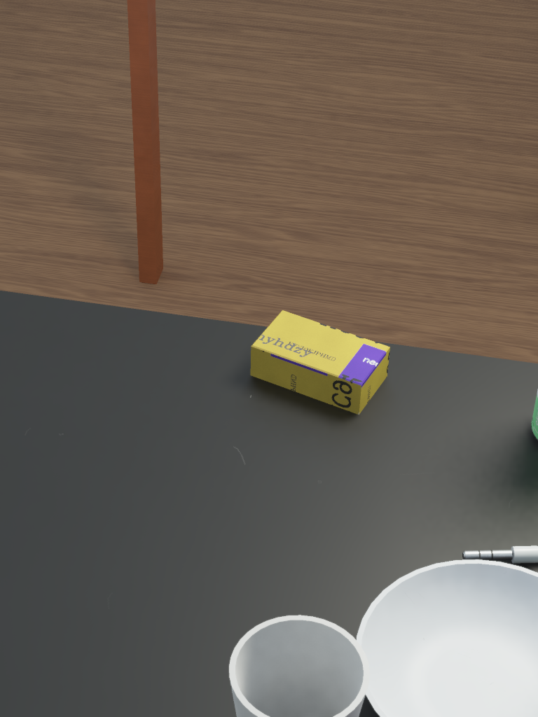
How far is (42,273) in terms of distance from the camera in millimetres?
2630

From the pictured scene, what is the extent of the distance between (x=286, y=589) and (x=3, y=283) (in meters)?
1.845

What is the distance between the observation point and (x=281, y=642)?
0.724m

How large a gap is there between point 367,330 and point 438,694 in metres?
1.757

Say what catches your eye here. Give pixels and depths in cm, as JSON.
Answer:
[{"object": "plug", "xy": [505, 554], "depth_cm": 85.9}]

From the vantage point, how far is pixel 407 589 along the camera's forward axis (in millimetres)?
814

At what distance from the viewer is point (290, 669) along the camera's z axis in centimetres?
73.5

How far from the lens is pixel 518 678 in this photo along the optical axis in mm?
793

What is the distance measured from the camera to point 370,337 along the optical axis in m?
2.509

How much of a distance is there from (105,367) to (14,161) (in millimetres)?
2008

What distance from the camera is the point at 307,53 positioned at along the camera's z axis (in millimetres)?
3302

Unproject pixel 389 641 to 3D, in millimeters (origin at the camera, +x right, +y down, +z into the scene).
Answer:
(67, 157, 798)

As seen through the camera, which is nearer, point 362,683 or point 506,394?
point 362,683

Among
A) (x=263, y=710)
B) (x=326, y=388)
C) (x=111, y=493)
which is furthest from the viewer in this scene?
(x=326, y=388)

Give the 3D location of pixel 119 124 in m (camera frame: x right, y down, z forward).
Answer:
(-0.316, -0.494, 3.039)

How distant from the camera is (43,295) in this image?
2580 millimetres

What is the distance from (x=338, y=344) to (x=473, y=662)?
0.260 m

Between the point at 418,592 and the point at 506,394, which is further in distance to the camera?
the point at 506,394
